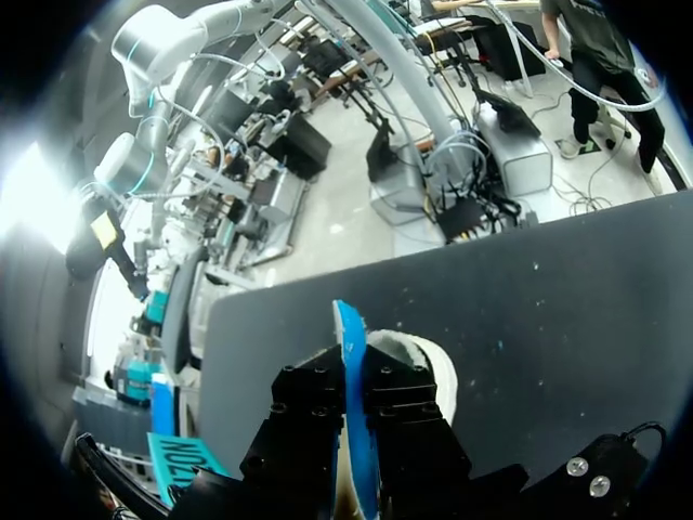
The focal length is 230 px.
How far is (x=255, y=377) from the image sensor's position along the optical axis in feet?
0.983

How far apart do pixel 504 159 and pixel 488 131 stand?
0.175 metres

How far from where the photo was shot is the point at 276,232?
6.328 feet

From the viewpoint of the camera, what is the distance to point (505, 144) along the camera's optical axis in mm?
615

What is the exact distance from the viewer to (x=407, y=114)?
1.592m

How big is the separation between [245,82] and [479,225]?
5.142m

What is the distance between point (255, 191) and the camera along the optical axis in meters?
1.702

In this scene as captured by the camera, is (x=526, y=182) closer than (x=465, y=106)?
Yes

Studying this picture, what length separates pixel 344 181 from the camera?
1709 mm

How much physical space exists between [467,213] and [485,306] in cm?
82.2

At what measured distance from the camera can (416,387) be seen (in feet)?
0.238

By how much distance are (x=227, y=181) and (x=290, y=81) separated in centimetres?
246.8

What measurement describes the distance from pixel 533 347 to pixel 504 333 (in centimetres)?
2.7

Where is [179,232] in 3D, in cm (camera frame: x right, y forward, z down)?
(-306.2, 315.8, -59.2)

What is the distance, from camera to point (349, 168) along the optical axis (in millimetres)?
1749

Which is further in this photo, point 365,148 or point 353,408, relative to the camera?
point 365,148

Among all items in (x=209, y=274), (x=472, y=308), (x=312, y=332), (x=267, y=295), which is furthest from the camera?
(x=209, y=274)

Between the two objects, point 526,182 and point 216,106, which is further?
point 216,106

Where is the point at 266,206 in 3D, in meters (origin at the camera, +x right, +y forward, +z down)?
(-0.699, 1.731, -0.485)

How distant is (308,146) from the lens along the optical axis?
185.8 cm

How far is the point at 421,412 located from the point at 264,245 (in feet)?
6.952

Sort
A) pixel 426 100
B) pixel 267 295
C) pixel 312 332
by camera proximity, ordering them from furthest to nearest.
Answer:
1. pixel 426 100
2. pixel 267 295
3. pixel 312 332

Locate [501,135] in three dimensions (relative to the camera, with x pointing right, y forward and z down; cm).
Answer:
(56.9, 63.1, -49.6)
